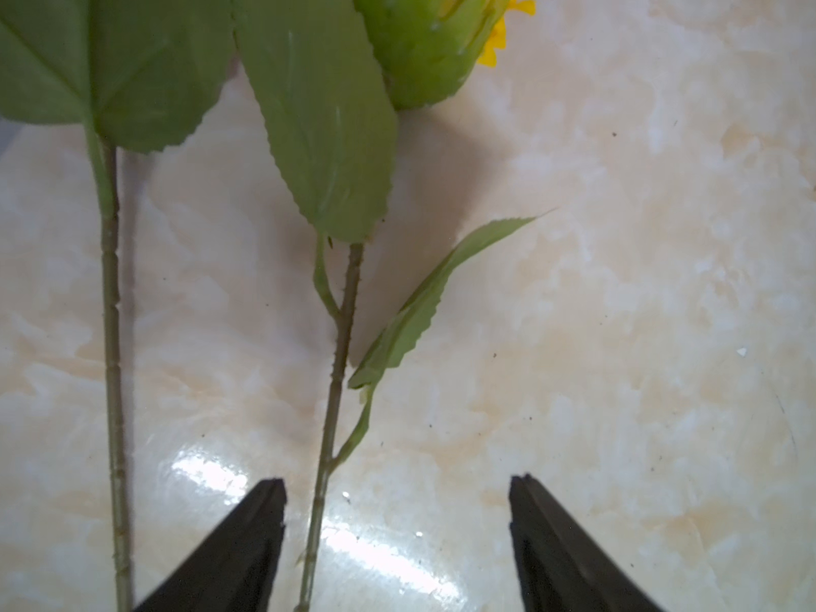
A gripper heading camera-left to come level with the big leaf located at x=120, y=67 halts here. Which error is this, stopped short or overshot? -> Stopped short
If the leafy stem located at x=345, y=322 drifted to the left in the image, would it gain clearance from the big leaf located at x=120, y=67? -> No
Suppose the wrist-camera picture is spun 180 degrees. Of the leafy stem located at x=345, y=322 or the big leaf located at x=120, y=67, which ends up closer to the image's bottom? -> The big leaf
